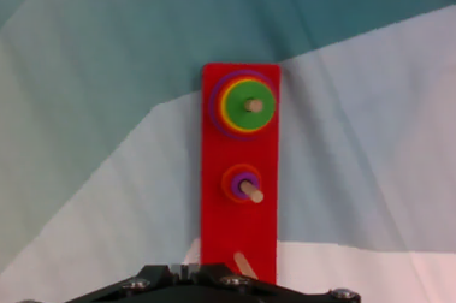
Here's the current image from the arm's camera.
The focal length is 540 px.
[INFO] camera-to-red base board distance: 41.6 cm
[INFO] max dimension of the red base board: 14.4 cm
[INFO] the red base board grasp width: 5.8 cm
